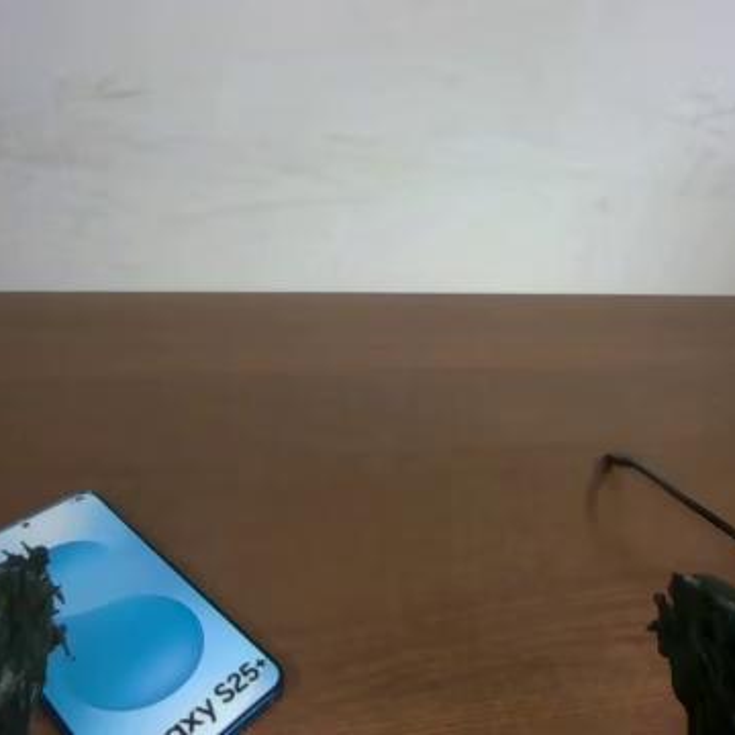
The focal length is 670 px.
How far left/right must the TCP travel to sit in line with the phone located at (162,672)? Give it in cm.
Left by 8.5cm
How far does the hand need to go straight ahead to be even with the phone? Give it in cm.
Approximately 11.8cm
In the wrist cam view, is the phone up or down from where the gripper points, and by how much? Give it in cm.
Down by 15.9cm
